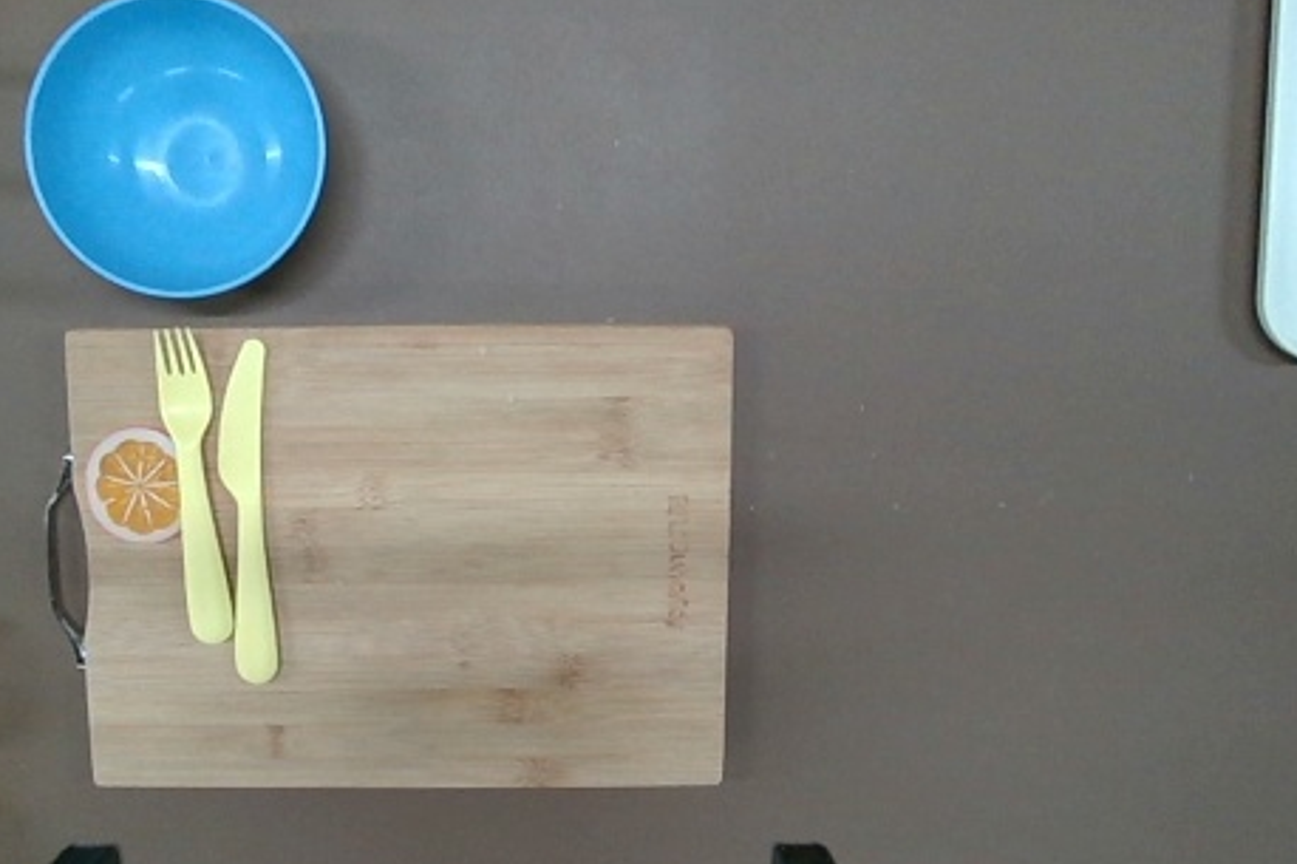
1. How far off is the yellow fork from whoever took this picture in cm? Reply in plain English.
The yellow fork sits 54.0 cm from the camera.
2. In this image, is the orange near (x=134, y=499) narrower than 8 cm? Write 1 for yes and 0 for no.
1
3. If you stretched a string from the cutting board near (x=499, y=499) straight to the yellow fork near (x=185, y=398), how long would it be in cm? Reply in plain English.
The cutting board near (x=499, y=499) and the yellow fork near (x=185, y=398) sit about 16.3 cm from each other.
